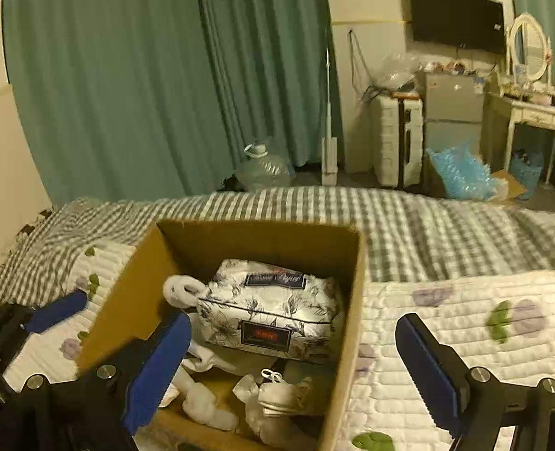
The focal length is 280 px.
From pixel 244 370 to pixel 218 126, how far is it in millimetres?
2007

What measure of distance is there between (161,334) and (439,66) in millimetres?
1887

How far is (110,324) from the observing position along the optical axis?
223 millimetres

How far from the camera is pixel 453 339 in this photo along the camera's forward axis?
0.724 feet

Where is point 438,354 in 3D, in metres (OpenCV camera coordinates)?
(0.050, 0.041, 0.072)

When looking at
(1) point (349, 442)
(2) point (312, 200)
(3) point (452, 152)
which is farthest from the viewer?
(3) point (452, 152)

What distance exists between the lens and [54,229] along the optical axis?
0.522 m

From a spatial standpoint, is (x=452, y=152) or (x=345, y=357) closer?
(x=345, y=357)

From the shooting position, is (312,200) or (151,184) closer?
(312,200)

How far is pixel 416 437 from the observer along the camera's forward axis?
0.552ft

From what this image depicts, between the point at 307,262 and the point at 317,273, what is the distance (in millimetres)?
16

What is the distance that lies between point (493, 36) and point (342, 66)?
1134 mm

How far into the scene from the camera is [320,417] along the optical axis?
0.199 m

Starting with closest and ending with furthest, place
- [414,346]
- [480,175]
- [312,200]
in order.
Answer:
1. [414,346]
2. [312,200]
3. [480,175]

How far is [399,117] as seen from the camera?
1406 millimetres

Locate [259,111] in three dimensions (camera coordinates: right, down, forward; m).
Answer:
(-0.145, -0.865, 2.028)

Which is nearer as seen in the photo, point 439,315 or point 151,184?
point 439,315

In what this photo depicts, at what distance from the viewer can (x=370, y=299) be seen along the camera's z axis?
0.289 m

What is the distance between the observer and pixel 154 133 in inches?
53.05

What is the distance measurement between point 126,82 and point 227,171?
1149 mm

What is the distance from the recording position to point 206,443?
129 mm

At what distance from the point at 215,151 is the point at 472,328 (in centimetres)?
197.4

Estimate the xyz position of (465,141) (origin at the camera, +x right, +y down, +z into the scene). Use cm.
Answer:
(112.0, -52.0, 138.0)
